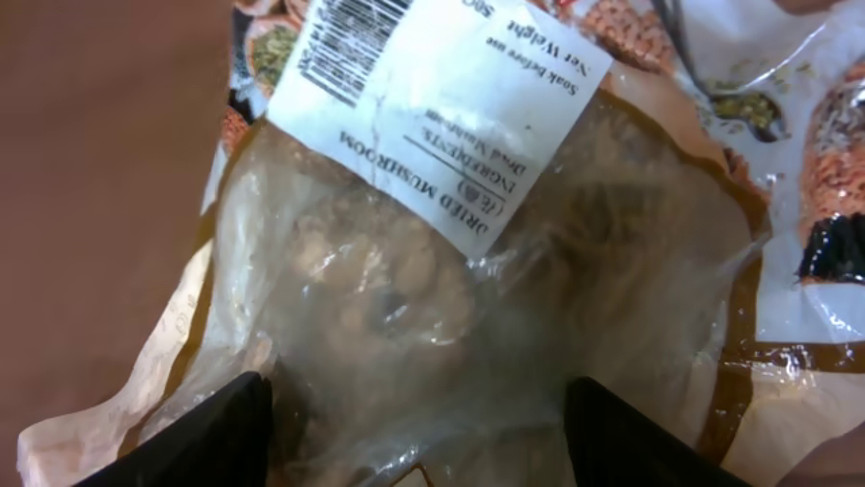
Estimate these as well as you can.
**Question:** if the hand moves 20 millimeters straight ahead, does it still fall short of the barcode at 349,38
[1] No
[2] Yes
**Answer:** [2]

**Question:** How far is the white label at 446,122 from the end effector fingertips?
[1] 28 millimeters
[2] 60 millimeters
**Answer:** [2]

**Question:** Relative to the hand, does the barcode at 349,38 fall on the left or right?
[1] right
[2] left
**Answer:** [2]

**Question:** Using the camera on my hand, how far up or down is the barcode at 349,38 from where I point?
[1] 72 millimeters up
[2] 72 millimeters down
**Answer:** [1]

